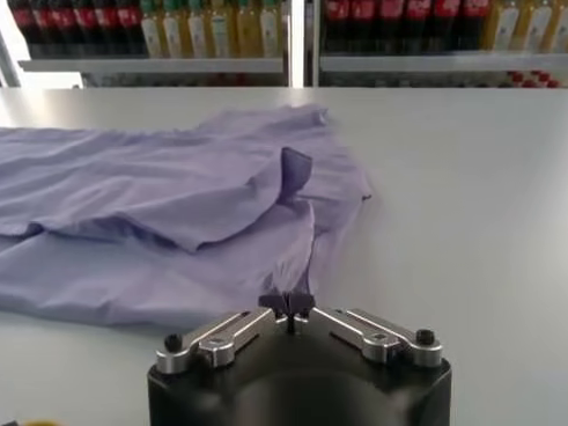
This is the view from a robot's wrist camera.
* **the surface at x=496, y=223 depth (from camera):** 35 cm
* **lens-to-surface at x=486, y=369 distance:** 23 cm
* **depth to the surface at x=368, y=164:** 44 cm
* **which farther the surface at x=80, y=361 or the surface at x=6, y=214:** the surface at x=6, y=214
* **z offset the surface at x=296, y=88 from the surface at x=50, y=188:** 24 cm
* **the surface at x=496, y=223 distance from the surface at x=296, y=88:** 41 cm
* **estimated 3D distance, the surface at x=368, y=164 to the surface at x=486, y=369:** 25 cm
